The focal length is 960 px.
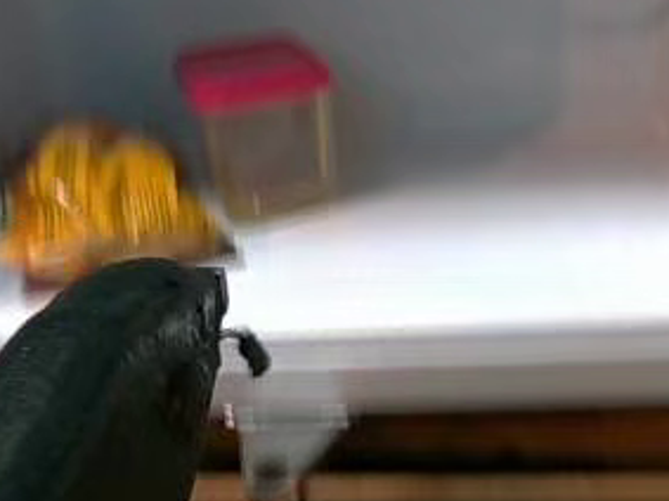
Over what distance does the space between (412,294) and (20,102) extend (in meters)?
0.247

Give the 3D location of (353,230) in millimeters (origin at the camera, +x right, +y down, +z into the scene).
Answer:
(10, -10, 444)

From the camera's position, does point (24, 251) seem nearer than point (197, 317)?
No

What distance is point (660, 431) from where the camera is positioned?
1.138 ft

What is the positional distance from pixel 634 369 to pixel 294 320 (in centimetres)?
13.1

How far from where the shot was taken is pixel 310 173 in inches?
17.71

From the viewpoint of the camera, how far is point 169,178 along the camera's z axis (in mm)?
431

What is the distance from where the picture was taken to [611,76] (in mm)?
490

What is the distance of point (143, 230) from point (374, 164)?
0.467ft

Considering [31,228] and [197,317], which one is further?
[31,228]

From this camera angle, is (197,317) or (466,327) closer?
(197,317)

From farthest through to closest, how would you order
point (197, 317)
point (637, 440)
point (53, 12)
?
point (53, 12), point (637, 440), point (197, 317)

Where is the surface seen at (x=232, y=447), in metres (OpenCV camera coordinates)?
(-0.037, 0.075, 0.379)

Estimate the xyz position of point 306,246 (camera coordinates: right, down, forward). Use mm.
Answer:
(-11, -2, 434)

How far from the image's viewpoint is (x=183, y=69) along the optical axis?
0.453 meters

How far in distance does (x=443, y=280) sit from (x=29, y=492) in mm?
336

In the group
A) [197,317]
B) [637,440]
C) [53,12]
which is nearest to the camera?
[197,317]

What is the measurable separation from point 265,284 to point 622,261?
0.490 ft

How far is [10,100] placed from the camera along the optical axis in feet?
1.659

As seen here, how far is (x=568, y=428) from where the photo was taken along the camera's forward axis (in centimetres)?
35.5

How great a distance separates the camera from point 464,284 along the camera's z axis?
0.388 m

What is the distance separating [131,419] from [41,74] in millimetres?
481

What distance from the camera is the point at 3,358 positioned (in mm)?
78
